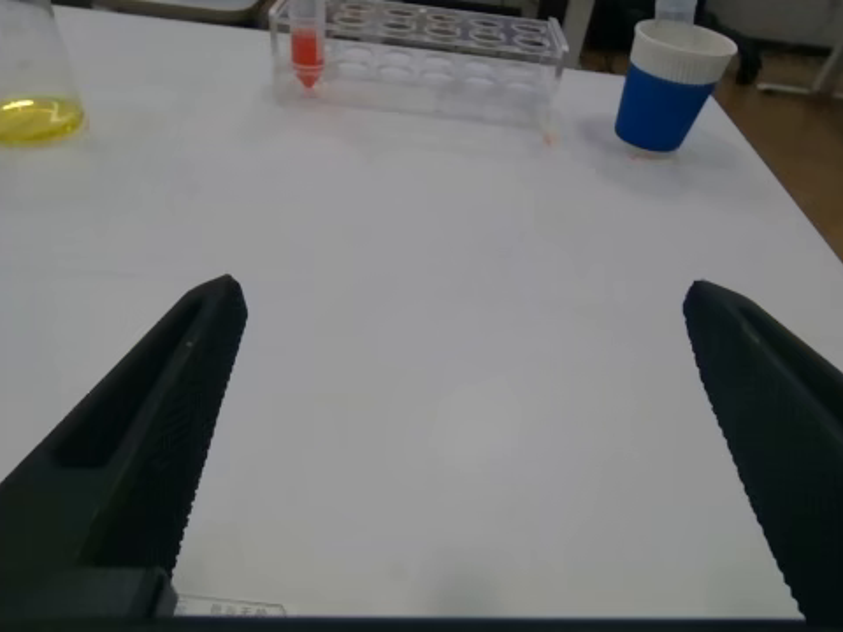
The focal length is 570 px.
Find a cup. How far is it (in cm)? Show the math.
Position in the image: (682, 53)
Endpoints: (627, 78), (709, 96)
Apparent span = sqrt((709 - 627)^2 + (96 - 78)^2) = 84 px
Actual span ≈ 6.5 cm
Distance = focal length * actual span / apparent span = 570 * 6.5 / 84 = 44.1 cm
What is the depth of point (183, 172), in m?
0.41
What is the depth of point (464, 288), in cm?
34.6
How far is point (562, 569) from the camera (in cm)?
22.9
